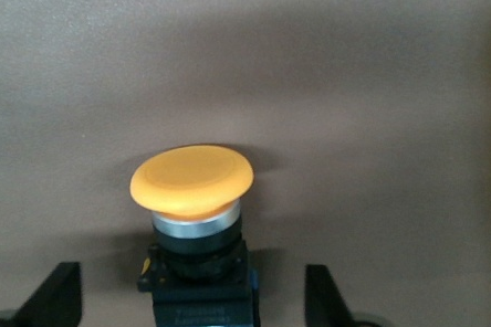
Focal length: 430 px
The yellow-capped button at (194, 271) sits 3 centimeters from the gripper's fingertips.
